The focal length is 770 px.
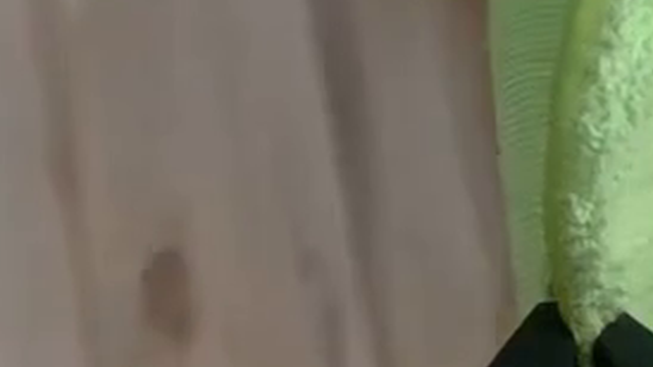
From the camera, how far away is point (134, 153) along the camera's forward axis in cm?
29.2

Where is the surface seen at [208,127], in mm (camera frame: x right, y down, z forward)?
(-39, -19, 287)

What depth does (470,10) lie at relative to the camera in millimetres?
273

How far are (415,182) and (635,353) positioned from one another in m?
0.188

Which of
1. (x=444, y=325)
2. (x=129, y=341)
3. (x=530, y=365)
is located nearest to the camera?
(x=530, y=365)

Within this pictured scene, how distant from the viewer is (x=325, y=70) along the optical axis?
281 millimetres

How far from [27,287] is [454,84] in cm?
16.2

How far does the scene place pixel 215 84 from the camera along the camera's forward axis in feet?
0.948

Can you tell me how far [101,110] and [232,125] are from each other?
1.85 inches

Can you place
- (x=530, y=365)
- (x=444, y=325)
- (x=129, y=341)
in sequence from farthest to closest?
(x=129, y=341)
(x=444, y=325)
(x=530, y=365)

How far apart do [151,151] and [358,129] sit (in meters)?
0.073

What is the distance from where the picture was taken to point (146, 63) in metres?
0.296

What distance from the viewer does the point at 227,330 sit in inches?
10.78

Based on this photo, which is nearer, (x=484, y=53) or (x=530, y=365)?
(x=530, y=365)

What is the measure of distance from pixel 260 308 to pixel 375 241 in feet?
0.146

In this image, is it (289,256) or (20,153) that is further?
(20,153)

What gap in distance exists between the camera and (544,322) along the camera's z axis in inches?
3.68

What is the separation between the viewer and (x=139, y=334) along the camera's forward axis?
0.921 feet

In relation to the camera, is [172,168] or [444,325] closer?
[444,325]

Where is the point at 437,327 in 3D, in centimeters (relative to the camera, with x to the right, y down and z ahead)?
(3.8, 4.9, 25.7)

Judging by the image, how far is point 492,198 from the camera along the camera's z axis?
260 millimetres

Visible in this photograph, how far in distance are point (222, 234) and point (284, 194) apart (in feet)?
0.083

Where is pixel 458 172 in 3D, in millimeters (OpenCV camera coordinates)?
(46, -4, 264)
